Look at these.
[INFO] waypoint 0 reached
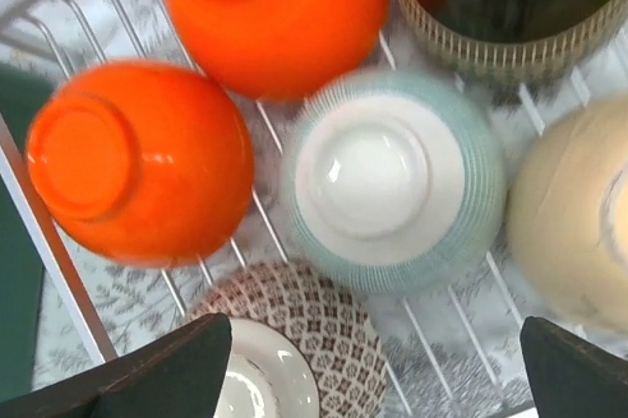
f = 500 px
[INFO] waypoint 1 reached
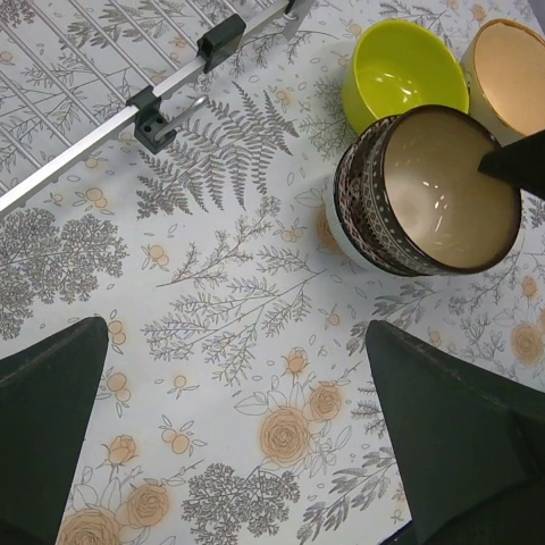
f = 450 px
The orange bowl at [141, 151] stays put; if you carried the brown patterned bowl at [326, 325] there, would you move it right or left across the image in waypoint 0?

left

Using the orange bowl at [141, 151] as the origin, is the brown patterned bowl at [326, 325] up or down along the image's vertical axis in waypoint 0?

down

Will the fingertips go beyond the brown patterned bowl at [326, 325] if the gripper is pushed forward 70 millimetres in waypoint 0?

yes

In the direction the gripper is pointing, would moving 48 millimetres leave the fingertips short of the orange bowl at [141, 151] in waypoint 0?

yes

